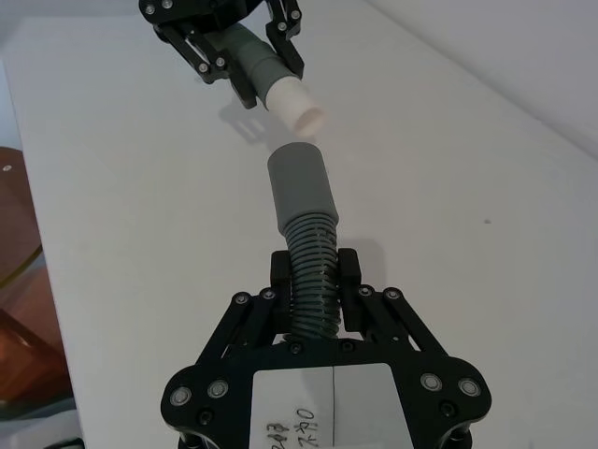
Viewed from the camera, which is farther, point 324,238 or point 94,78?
point 94,78

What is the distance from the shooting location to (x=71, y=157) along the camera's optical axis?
0.358 metres

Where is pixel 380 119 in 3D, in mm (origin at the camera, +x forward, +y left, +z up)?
(411, -90, 118)

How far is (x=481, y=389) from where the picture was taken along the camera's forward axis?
0.103 meters

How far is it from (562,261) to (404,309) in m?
0.234

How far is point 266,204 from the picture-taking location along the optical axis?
0.328 metres

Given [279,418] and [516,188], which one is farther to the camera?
[516,188]

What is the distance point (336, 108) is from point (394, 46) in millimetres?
150

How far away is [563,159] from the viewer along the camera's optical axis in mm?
372

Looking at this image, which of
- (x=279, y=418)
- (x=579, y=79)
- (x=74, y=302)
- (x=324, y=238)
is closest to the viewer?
(x=279, y=418)

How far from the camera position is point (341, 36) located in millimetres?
501

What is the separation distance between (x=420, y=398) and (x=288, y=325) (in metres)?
0.064

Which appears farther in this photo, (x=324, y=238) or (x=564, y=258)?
(x=564, y=258)

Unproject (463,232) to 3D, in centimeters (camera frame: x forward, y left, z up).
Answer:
(31.9, -14.2, -0.7)

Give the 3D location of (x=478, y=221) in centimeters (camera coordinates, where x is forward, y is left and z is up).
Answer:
(32.8, -16.0, 0.3)

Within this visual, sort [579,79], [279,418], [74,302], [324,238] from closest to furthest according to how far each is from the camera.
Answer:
[279,418], [324,238], [74,302], [579,79]

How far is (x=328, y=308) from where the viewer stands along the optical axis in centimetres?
15.5

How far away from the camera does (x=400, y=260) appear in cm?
30.0

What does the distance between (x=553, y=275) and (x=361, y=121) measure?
23.8cm

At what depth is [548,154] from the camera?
1.240 ft

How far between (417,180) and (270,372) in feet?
0.959

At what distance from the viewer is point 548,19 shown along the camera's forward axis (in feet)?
1.209

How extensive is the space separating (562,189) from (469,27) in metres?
0.234
